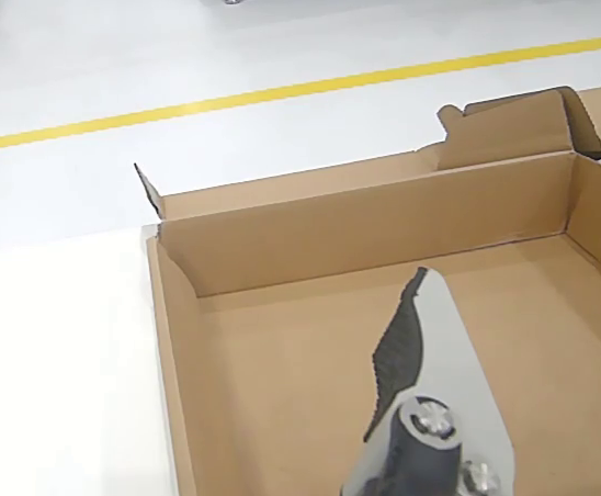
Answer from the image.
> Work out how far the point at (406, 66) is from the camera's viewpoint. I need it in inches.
~92.8 in
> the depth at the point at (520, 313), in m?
~0.409 m
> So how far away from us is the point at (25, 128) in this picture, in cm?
~202.9 cm
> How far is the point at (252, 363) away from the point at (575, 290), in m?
~0.230 m
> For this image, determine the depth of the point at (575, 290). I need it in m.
~0.426 m
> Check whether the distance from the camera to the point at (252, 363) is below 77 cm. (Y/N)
Y
